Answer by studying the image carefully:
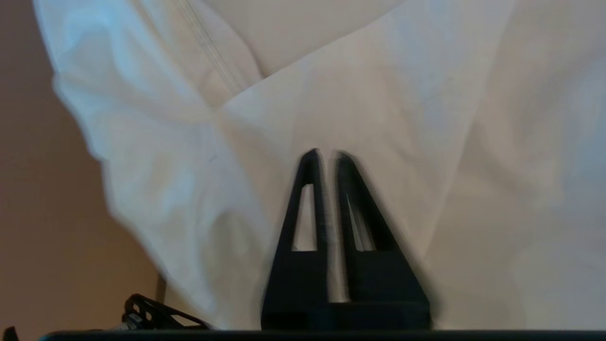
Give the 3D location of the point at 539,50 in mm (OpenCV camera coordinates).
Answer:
(124, -63, 157)

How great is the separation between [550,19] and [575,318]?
0.546 ft

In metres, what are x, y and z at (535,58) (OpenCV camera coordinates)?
(0.122, -0.059, 0.158)

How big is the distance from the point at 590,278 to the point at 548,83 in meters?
0.11

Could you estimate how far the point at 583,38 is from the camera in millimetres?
151

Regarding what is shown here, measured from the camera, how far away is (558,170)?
0.16 m

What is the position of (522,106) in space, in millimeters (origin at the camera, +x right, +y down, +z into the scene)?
(118, -35, 161)

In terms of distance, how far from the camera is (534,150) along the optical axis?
16.5 cm

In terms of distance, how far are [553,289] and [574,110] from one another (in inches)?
4.07

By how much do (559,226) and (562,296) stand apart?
0.141 ft

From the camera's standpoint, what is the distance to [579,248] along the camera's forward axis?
0.17 meters

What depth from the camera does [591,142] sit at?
0.15m

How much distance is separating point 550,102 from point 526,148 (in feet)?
0.09

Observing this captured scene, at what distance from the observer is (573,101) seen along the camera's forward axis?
15.6 cm

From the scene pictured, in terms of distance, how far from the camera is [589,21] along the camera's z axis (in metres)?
0.15

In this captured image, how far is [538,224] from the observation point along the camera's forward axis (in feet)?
0.56

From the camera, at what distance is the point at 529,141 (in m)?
0.17
